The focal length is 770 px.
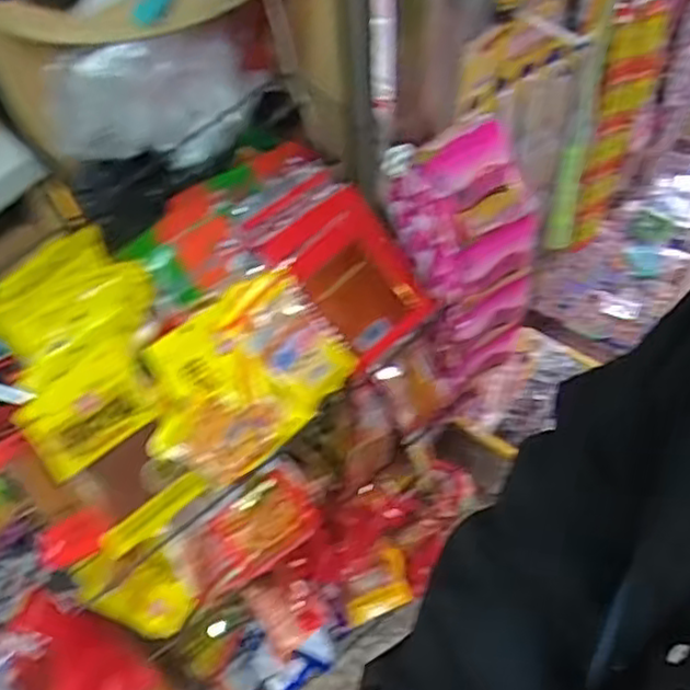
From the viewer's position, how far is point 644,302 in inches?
69.10

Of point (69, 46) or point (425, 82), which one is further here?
point (425, 82)

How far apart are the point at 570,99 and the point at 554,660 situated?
2.566ft

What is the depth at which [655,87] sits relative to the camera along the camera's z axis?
115.6 cm

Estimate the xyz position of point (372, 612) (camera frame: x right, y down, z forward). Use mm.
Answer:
(43, 410, 1176)

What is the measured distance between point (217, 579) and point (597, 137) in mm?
777

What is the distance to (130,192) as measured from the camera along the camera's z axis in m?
0.89

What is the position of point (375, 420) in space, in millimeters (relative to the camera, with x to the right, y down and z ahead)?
(35, 87, 898)

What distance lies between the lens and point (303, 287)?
0.82m

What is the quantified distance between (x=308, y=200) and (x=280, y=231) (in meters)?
0.04

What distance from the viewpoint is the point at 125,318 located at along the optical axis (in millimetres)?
771

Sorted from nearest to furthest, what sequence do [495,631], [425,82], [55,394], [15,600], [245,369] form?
[495,631], [55,394], [245,369], [425,82], [15,600]

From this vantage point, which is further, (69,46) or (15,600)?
(15,600)

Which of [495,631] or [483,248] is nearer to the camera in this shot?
[495,631]

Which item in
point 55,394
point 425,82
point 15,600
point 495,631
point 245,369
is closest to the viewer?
point 495,631

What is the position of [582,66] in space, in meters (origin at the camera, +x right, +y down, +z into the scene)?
(0.290, -0.342, 0.978)

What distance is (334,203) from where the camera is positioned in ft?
2.73

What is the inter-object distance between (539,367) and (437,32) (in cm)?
97.9

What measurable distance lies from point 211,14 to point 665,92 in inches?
30.61

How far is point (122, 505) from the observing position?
2.430 ft

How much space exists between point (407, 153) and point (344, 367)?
0.728 ft

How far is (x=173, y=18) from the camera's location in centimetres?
72.0

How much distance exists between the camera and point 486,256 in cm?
82.2
